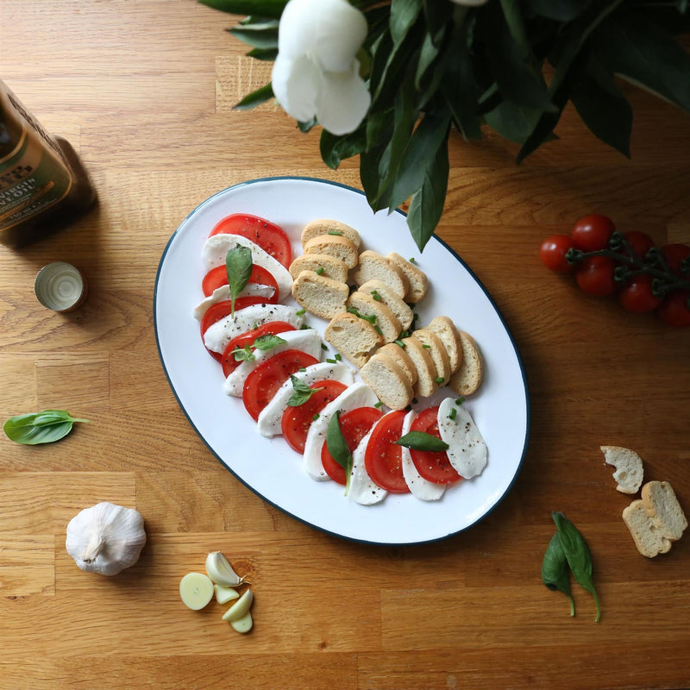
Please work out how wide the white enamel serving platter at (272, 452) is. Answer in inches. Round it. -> 9
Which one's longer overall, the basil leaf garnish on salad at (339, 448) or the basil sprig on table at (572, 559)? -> basil sprig on table
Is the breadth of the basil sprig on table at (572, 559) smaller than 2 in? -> yes
